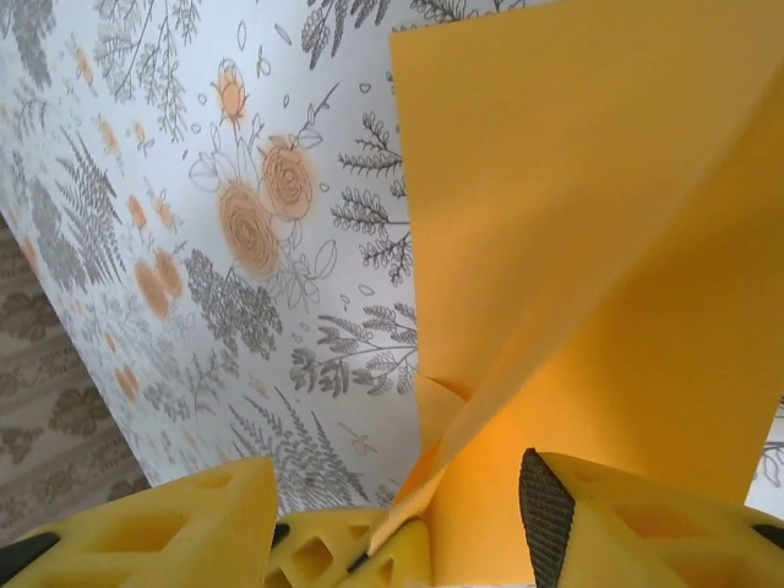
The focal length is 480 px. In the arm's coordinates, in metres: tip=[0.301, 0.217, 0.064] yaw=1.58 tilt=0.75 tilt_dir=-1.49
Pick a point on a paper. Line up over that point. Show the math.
Paper: at (594, 170)
Spot straight below the gripper: (524, 366)
Offset right in the image ≈ 0.007 m
Offset up in the image ≈ 0.051 m
Image right, in the arm's axes = (cos(yaw), sin(yaw)) = (cos(1.58), sin(1.58)) = (-0.009, 1.000)
Image up, in the arm's axes = (-sin(yaw), cos(yaw)) = (-1.000, -0.009)
Move = offset right × image right + offset up × image up = 0.007 × (-0.009, 1.000) + 0.051 × (-1.000, -0.009) = (-0.051, 0.007) m
Goal = tip + move = (0.301, 0.217) + (-0.051, 0.007) = (0.250, 0.224) m
Length of the move = √((-0.051)² + 0.007²) = 0.051 m
Lined up before moving (within 0.02 m)? 0.051 ≥ 0.02, so no
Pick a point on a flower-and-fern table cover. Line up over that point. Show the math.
Flower-and-fern table cover: at (202, 180)
Spot straight below the gripper: (524, 366)
Offset right in the image ≈ -0.161 m
Offset up in the image ≈ 0.022 m
Image right, in the arm's axes = (cos(yaw), sin(yaw)) = (cos(1.58), sin(1.58)) = (-0.009, 1.000)
Image up, in the arm's axes = (-sin(yaw), cos(yaw)) = (-1.000, -0.009)
Move = offset right × image right + offset up × image up = -0.161 × (-0.009, 1.000) + 0.022 × (-1.000, -0.009) = (-0.021, -0.161) m
Goal = tip + move = (0.301, 0.217) + (-0.021, -0.161) = (0.280, 0.056) m
Length of the move = √((-0.021)² + (-0.161)²) = 0.162 m
Lined up before moving (within 0.02 m)? 0.162 ≥ 0.02, so no
